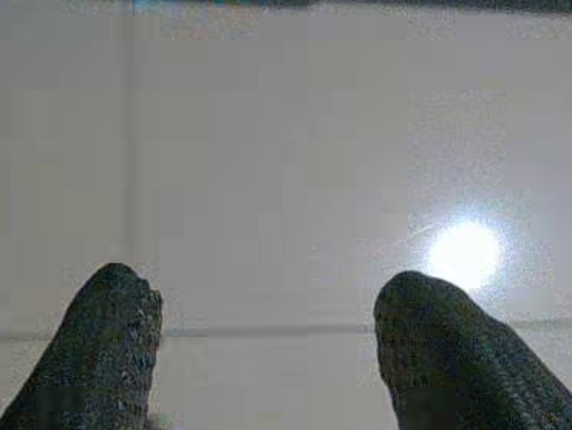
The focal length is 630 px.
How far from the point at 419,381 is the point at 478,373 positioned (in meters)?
0.015

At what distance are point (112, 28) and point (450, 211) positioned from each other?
0.422 metres

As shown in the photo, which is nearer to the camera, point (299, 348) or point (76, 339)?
point (76, 339)

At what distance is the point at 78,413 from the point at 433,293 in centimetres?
5.3

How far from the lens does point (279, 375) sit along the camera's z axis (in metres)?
0.621

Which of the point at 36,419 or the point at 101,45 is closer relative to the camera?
the point at 36,419

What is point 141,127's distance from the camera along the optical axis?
2.172 feet

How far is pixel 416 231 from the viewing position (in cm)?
69.8

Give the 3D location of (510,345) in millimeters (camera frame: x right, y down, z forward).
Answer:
(27, 16, 78)

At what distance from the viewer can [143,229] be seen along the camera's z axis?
2.079 feet

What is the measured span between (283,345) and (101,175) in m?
0.258

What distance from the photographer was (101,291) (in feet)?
0.283

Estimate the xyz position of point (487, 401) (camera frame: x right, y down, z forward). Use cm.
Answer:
(2.2, 2.1, 7.1)

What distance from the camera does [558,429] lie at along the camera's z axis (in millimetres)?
67

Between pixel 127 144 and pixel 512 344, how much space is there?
0.615 metres

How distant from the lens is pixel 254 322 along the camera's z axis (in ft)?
2.065

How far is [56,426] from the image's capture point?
63 mm

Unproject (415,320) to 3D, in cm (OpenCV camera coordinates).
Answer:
(1.8, 1.5, 9.1)

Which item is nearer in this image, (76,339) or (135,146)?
(76,339)

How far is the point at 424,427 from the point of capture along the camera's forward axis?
0.284ft
